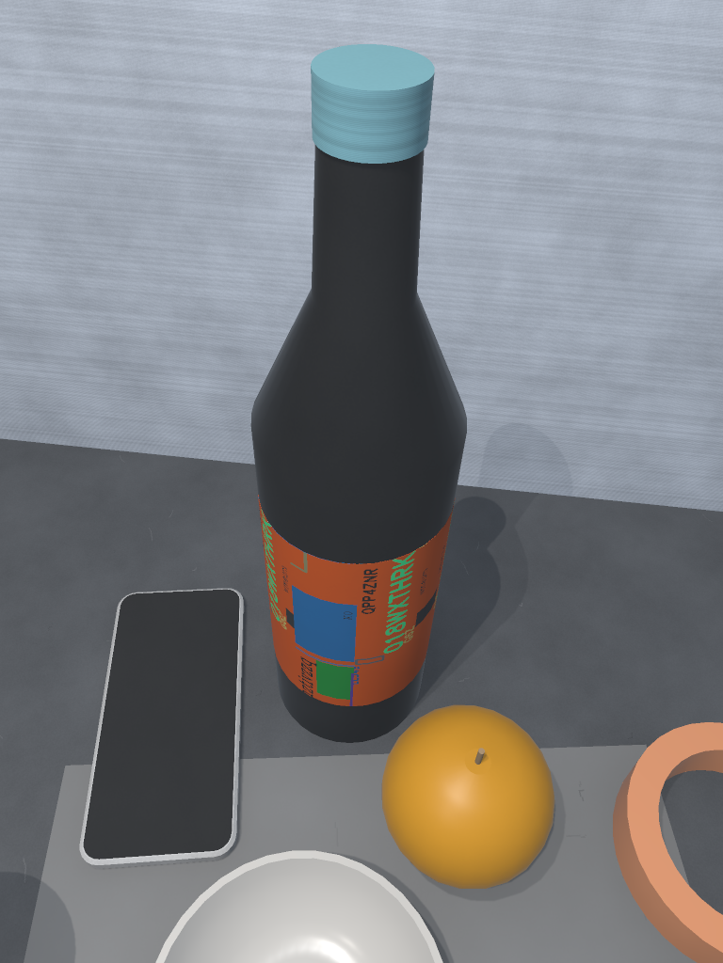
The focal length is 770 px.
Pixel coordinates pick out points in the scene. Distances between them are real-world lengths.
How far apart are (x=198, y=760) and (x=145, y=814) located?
0.032 m

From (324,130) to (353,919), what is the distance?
29.9 centimetres

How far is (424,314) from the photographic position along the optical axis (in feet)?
0.781

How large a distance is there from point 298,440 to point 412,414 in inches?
1.45

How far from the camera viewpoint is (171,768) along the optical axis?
0.363 meters

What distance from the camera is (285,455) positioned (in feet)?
0.817

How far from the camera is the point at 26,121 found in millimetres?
426

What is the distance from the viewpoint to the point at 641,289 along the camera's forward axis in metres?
0.461

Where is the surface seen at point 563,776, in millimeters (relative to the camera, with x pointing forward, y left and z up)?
(375, -98, -144)

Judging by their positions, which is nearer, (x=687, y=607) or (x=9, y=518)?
(x=687, y=607)

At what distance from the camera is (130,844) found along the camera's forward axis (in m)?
0.340

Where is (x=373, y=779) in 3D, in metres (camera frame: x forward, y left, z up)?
(0.371, -0.006, -0.144)

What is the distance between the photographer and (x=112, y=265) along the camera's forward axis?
0.490m

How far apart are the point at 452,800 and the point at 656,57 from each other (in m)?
0.351

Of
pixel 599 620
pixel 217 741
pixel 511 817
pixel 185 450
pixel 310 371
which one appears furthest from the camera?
pixel 185 450

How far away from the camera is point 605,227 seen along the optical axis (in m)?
0.435

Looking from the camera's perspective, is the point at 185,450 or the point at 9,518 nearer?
the point at 9,518
